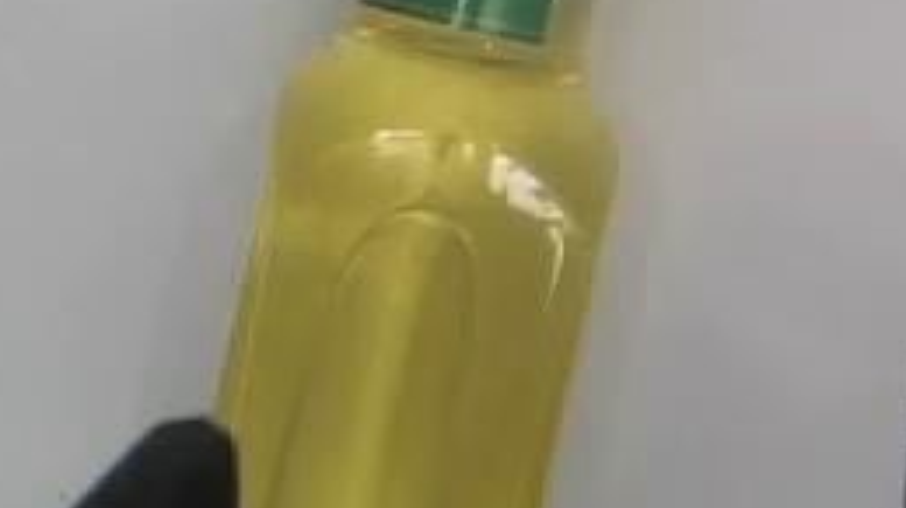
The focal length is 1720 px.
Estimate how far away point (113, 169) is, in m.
0.329
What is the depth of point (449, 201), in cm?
27.8
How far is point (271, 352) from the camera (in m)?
0.281
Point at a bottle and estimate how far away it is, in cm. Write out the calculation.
Position in the image: (435, 394)
Endpoints: (245, 260), (587, 333)
Apparent span = √((587 − 245)² + (333 − 260)²) = 350 px
True span ≈ 5.8 cm
Depth = focal length × true span ÷ apparent span = 1720 × 5.8 ÷ 350 = 28.5 cm
